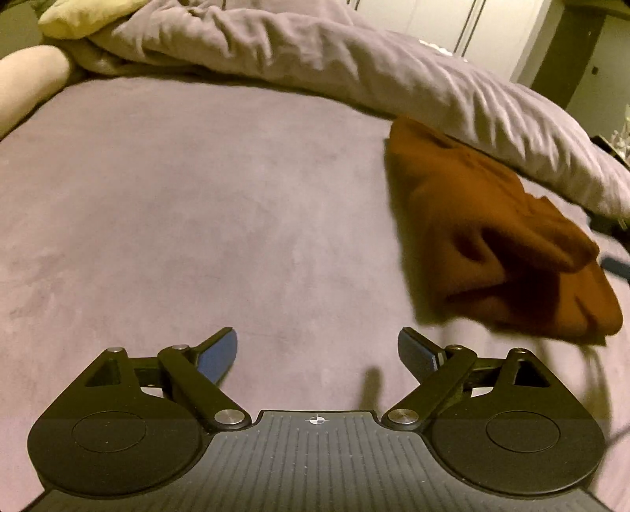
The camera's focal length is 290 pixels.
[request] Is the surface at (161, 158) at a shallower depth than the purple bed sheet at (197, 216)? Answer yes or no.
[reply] no
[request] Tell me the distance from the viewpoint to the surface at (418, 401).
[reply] 0.067 m
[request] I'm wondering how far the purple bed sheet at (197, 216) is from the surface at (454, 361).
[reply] 0.209 m
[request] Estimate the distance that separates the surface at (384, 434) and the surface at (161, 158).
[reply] 0.307 m
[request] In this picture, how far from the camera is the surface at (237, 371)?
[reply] 0.154 m
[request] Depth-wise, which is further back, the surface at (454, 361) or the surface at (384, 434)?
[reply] the surface at (454, 361)
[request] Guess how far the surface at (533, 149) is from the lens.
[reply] 0.412 m
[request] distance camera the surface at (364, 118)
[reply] 0.427 m
